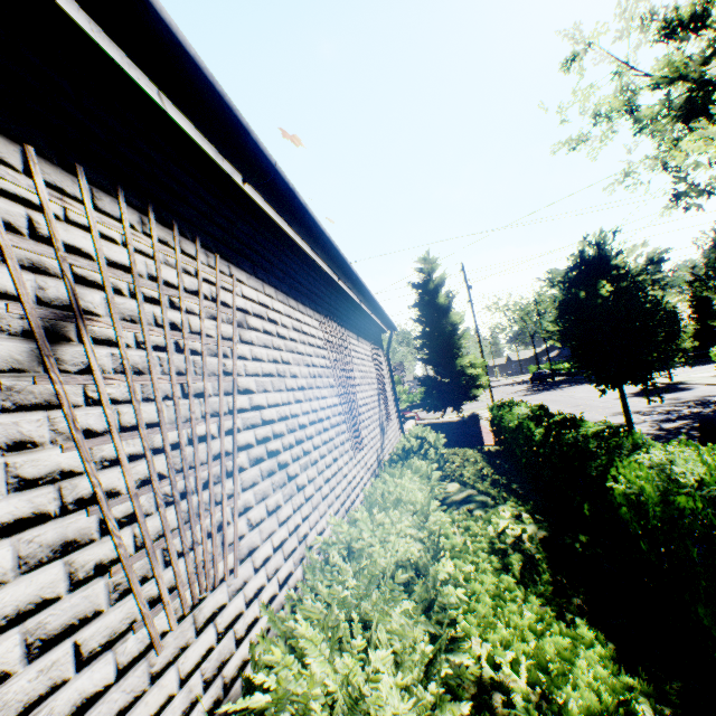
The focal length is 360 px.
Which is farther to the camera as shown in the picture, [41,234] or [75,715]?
[41,234]

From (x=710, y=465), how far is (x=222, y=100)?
17.0 feet

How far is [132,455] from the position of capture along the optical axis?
1438 millimetres

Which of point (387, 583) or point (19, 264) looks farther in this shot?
point (387, 583)

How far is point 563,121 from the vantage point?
26500 mm

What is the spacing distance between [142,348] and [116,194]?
72cm

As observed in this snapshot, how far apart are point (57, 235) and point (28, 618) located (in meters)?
1.21

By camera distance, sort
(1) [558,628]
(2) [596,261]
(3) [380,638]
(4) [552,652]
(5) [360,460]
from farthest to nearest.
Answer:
(2) [596,261], (5) [360,460], (1) [558,628], (4) [552,652], (3) [380,638]

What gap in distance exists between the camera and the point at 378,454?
633 cm

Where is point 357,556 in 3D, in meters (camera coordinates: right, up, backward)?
(0.00, -1.40, -2.52)

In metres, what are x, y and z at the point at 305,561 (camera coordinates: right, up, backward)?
(-0.40, -1.55, -2.74)

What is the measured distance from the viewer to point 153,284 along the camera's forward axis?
1.73 metres

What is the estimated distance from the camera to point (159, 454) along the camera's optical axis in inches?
61.9

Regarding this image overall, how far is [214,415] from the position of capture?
6.57ft

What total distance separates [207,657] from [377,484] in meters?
2.74

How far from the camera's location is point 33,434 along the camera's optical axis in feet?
3.63

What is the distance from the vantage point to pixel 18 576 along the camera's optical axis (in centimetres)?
100

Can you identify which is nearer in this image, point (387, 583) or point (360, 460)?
point (387, 583)

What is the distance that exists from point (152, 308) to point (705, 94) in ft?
95.8

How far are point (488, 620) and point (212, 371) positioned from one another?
9.90 feet

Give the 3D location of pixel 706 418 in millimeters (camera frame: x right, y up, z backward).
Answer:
(7457, -1305, -7660)

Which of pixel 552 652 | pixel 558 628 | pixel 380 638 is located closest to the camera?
pixel 380 638

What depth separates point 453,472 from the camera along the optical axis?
25.6 ft
